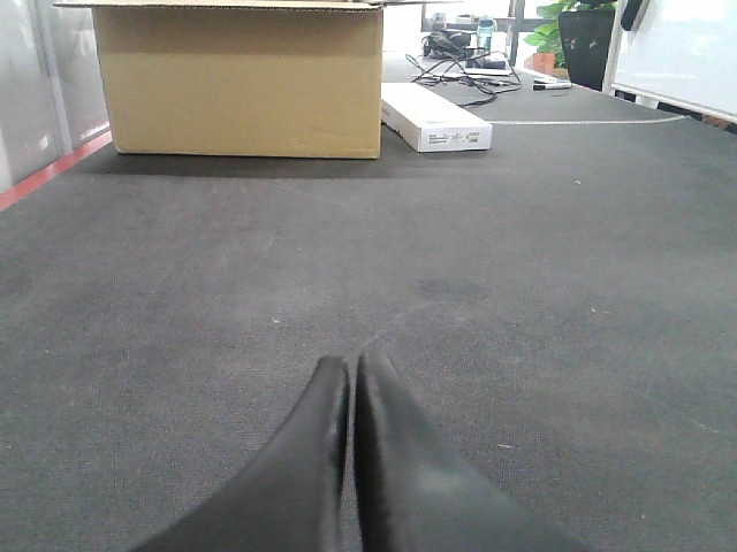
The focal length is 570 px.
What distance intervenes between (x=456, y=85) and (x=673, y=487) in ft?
5.557

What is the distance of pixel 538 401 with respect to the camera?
1.271 feet

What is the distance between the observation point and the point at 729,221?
717mm

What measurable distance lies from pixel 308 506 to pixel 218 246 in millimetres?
576

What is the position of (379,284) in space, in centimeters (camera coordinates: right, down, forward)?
(2.5, 3.3, 54.4)

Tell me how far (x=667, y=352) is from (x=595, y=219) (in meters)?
0.306

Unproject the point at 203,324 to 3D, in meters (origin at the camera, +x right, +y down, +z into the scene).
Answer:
(-0.125, 0.062, 0.475)

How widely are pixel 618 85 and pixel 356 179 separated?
1205mm

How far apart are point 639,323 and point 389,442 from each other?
467mm

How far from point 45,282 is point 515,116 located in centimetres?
111.3

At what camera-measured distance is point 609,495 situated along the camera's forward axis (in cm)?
31.5

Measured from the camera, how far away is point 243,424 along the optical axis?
1.191ft

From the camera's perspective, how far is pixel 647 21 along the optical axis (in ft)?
5.131

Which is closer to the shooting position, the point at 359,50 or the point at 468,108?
the point at 359,50

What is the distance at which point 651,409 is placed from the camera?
38.1cm

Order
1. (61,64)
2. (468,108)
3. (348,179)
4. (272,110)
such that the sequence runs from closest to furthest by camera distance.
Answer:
(348,179), (272,110), (61,64), (468,108)

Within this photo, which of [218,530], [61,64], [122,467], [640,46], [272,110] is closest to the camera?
[218,530]

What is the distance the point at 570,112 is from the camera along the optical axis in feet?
4.686

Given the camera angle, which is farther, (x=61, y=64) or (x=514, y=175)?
(x=61, y=64)

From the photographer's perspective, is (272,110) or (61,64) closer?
(272,110)

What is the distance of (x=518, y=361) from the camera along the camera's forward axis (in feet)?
1.409

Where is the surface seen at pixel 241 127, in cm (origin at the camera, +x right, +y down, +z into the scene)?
(-18.8, -20.7, 95.3)

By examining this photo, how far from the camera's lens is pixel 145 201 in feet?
2.501
